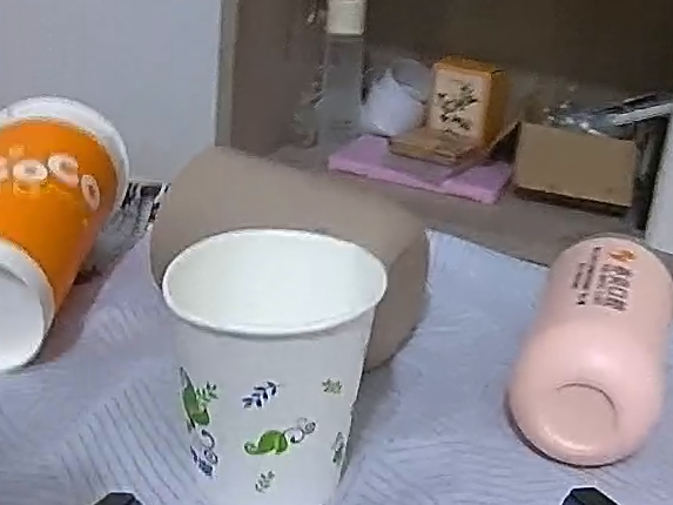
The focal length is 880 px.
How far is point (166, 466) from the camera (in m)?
0.31
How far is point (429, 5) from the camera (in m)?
0.97
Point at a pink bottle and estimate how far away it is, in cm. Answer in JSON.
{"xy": [591, 369], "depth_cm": 30.7}
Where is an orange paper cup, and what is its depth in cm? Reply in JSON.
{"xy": [49, 168], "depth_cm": 38.0}
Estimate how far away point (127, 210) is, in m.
0.48
